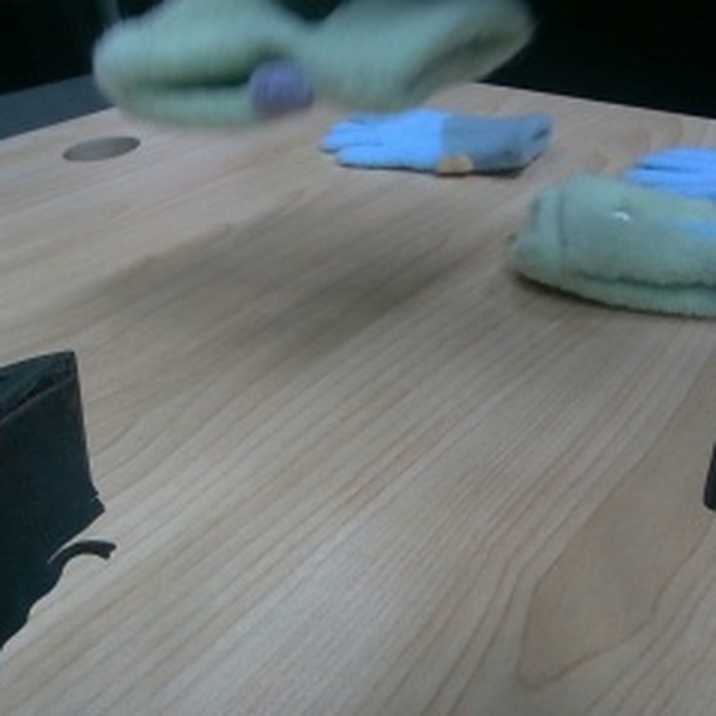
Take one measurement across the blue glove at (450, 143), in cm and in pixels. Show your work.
True span ≈ 12.6 cm
Edges: (323, 143), (544, 143)
Span in pixels = 544 − 323 = 221 px
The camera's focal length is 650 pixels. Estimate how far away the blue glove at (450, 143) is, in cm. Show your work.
Distance = focal length × true span / span in pixels = 650 × 12.6 / 221 = 37.1 cm
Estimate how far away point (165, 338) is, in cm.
23.6
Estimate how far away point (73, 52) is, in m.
1.595
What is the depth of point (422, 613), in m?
0.142
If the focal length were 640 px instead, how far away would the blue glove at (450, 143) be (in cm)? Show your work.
Distance = focal length × true span / span in pixels = 640 × 12.6 / 221 = 36.5 cm
